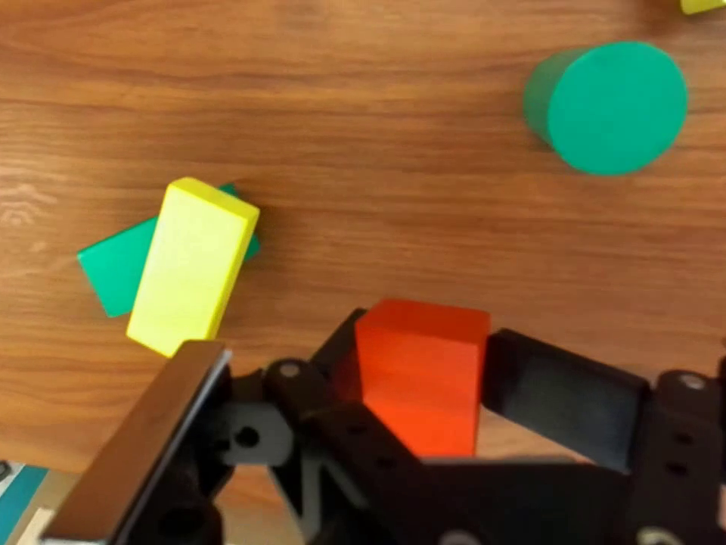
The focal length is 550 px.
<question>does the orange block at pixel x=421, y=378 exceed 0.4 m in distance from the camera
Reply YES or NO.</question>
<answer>NO</answer>
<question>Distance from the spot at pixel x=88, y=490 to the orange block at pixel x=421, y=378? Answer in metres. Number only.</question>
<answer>0.084</answer>
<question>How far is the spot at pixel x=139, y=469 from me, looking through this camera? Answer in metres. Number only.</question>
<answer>0.083</answer>
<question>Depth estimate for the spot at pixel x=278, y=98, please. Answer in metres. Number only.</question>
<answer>0.205</answer>
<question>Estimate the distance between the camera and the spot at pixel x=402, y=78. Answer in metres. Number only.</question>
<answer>0.194</answer>
